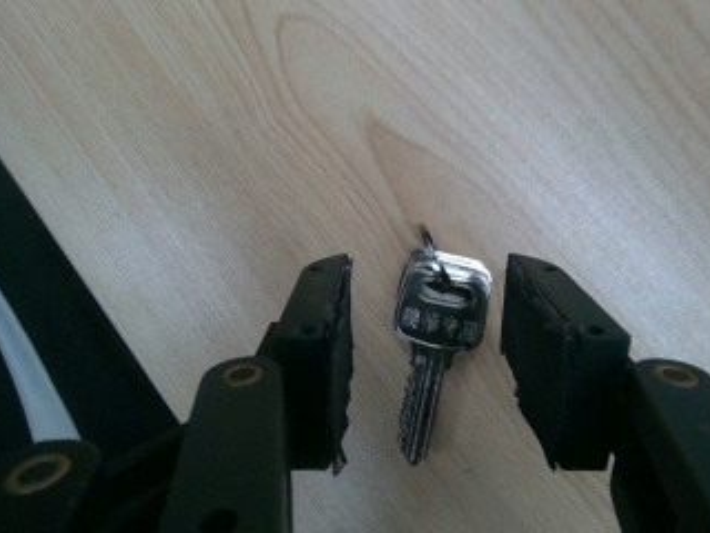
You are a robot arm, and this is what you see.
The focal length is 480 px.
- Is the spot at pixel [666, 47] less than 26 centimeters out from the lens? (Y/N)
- Y
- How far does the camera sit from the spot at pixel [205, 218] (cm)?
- roughly 15.1 centimeters
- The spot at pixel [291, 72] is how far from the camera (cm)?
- roughly 14.5 centimeters
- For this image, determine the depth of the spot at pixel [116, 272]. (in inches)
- roughly 6.2 inches
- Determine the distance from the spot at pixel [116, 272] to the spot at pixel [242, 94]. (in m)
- roughly 0.068 meters
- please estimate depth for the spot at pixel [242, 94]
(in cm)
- roughly 14.8 centimeters
